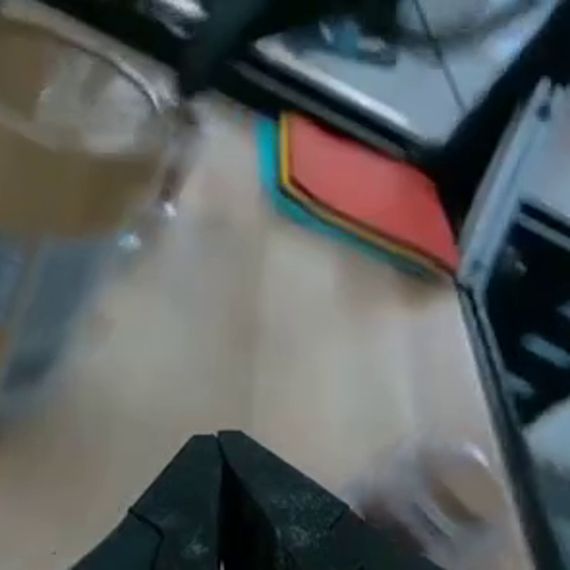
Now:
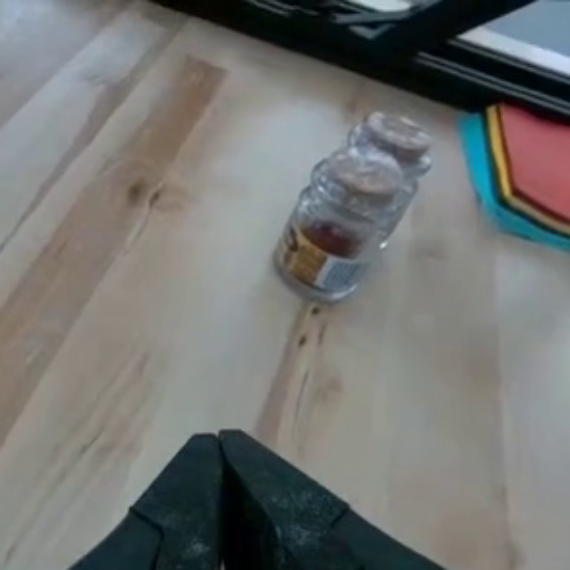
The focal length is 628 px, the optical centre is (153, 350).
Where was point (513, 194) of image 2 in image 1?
[292, 185]
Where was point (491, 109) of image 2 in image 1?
[284, 115]
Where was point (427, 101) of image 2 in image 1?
[231, 101]
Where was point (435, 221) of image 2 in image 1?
[222, 200]
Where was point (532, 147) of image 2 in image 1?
[312, 150]
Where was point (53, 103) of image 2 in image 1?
out of view
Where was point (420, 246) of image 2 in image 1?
[207, 216]
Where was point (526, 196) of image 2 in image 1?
[304, 188]
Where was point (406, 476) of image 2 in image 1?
[161, 409]
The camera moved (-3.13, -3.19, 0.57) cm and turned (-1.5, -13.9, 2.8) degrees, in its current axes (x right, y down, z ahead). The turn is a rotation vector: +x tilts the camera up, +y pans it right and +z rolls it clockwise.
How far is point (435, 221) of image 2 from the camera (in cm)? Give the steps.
Match in image 1: (222, 200)
Lens distortion: small
Corrected for the turn = (222, 200) rotated by (1.5, 13.9, -2.8) degrees = (376, 166)
Shift in x = 376 - 435 = -59 px
Pixels from centre = 376 - 153 = 223 px
Depth = (focal length * move right - pixels from centre * move ahead) / shift = (628 * (-3.13) - 223 * 0.57) / (-59) = (-1965.64 - 127.11) / (-59) = -2092.75 / (-59) = 35.5 cm
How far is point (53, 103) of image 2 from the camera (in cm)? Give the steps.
Match in image 1: out of view, so can't triangulate
Depth by eye ≈ 34.9 cm
